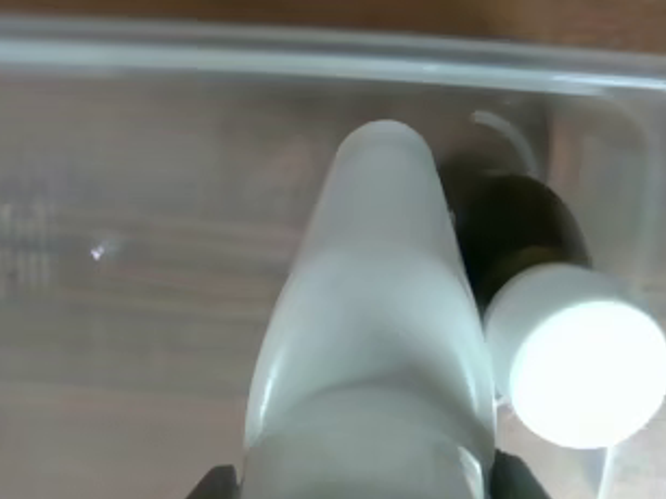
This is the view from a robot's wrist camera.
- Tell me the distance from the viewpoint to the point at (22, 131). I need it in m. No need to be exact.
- ~0.23 meters.
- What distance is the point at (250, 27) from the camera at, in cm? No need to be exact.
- ~22 centimeters.
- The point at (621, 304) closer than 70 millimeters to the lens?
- No.
